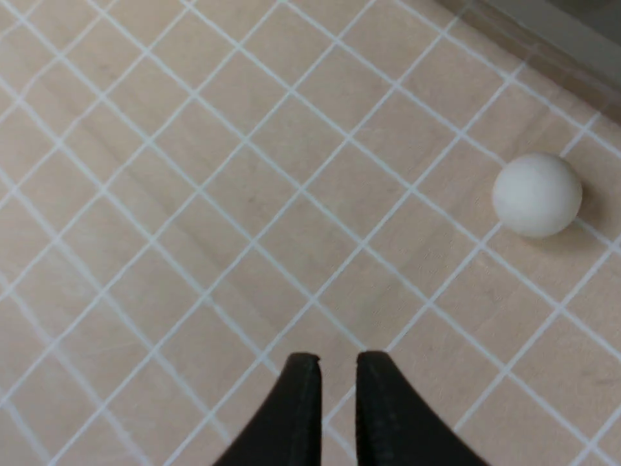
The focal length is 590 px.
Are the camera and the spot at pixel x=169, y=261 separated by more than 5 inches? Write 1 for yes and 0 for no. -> 1
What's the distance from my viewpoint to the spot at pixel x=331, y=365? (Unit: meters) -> About 0.301 meters.
